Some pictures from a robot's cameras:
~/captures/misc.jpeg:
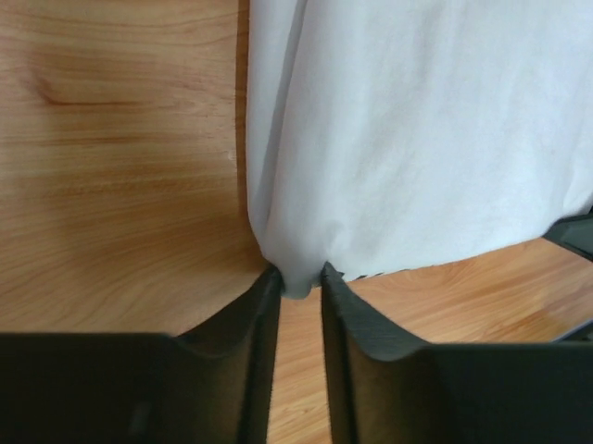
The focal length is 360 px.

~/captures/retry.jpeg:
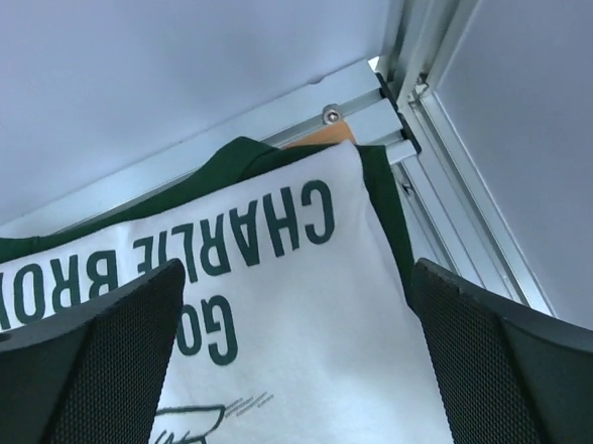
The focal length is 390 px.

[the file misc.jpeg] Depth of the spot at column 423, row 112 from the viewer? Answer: 15 centimeters
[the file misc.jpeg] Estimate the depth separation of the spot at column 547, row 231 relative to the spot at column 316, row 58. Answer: 13 centimeters
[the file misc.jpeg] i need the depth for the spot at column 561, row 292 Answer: 37 centimeters
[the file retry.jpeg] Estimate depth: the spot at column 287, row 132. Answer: 23 centimeters
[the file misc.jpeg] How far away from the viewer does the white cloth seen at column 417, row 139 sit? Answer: 15 centimeters
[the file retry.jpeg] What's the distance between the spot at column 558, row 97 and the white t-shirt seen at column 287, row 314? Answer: 14 centimeters
